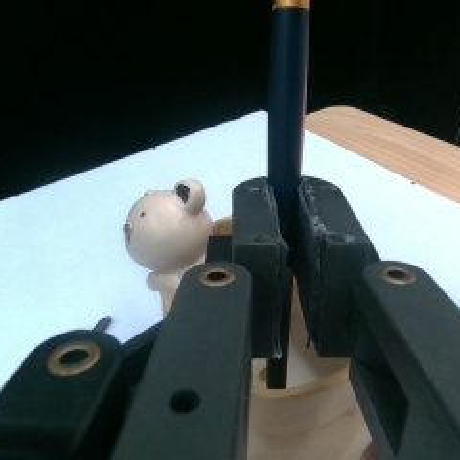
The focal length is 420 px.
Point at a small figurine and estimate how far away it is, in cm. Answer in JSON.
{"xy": [169, 225], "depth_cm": 11.5}
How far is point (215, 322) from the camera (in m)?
0.063
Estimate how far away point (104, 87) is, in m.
0.896
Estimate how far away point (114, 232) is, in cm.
28.7
